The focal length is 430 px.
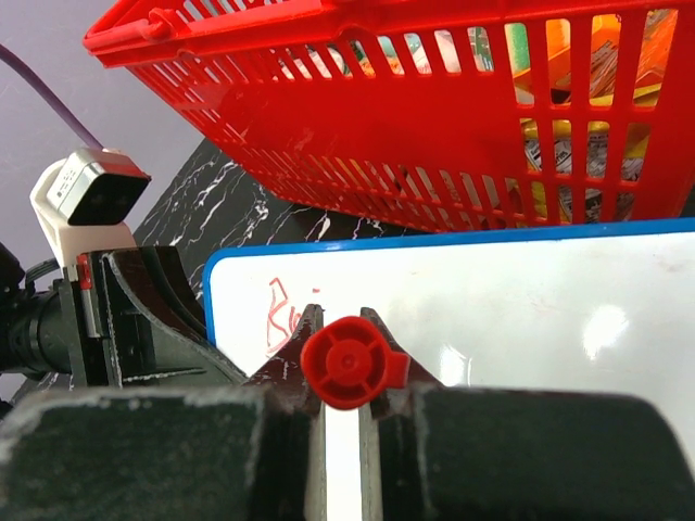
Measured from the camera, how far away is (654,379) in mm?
165

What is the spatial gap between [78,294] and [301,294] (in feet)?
0.436

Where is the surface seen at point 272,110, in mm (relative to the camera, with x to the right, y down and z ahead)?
(-58, -112, 306)

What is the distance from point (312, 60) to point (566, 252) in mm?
166

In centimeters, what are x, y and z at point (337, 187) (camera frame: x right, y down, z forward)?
(-1.3, -6.9, 37.8)

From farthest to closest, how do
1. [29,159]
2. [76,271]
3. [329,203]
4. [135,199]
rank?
[29,159] > [329,203] > [135,199] > [76,271]

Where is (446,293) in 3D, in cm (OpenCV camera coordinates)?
(4.4, 1.3, 19.6)

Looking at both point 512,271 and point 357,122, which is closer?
point 512,271

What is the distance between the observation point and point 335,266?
0.218 m

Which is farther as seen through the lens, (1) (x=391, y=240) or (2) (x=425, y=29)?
(1) (x=391, y=240)

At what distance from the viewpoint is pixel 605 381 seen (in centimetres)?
17.2

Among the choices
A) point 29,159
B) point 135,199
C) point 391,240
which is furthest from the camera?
point 29,159

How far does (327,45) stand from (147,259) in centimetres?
17.1

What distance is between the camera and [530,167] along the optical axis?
0.229 m

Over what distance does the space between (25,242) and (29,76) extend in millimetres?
398

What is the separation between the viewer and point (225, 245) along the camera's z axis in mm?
518

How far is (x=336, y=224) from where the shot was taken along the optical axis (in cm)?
45.2

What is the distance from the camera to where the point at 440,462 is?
0.035 m

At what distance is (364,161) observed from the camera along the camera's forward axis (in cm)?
31.3

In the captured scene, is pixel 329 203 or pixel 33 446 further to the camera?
pixel 329 203

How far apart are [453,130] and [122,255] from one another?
0.666 ft

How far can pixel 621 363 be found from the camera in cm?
16.9

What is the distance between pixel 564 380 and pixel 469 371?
3.9cm
